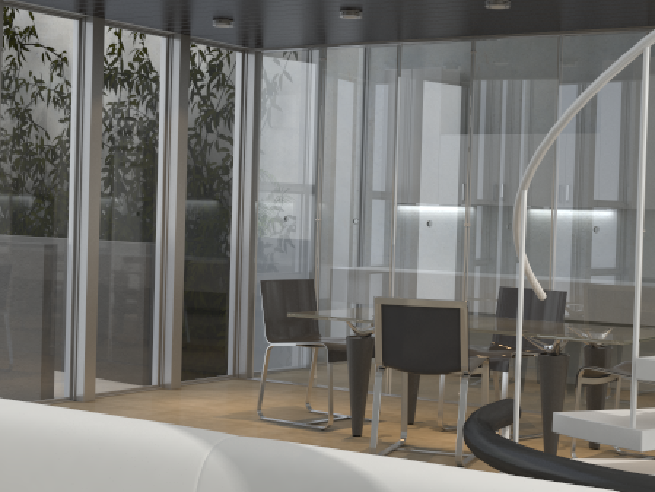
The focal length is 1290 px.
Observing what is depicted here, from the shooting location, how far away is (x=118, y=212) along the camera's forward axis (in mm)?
9509

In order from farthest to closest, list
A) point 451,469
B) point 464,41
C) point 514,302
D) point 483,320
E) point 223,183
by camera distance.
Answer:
point 223,183 > point 464,41 > point 514,302 > point 483,320 > point 451,469

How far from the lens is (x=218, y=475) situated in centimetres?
366

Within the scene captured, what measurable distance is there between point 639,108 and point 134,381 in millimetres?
4173

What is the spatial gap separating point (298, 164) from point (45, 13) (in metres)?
2.42

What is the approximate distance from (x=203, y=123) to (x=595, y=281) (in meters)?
3.36

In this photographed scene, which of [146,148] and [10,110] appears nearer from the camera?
[10,110]

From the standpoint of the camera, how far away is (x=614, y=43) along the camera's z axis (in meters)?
8.80

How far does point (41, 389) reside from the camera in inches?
352

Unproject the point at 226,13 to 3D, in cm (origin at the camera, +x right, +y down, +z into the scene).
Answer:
(-67, -156, 872)

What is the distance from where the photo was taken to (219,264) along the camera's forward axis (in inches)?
413

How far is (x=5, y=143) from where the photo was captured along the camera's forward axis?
8.61 meters

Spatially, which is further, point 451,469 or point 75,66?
point 75,66

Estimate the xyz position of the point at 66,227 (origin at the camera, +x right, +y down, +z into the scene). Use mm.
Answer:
(-1821, -132, 9084)

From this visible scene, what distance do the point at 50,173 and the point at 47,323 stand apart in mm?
1035

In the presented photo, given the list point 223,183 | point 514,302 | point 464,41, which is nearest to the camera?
point 514,302

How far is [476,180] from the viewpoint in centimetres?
940

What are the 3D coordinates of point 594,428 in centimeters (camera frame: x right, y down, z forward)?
(77, 52, 369)

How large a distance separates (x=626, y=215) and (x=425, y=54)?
6.61 ft

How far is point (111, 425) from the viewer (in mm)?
3994

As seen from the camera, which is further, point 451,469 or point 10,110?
point 10,110

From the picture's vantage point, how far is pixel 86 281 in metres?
9.11

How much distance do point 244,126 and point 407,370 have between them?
394cm
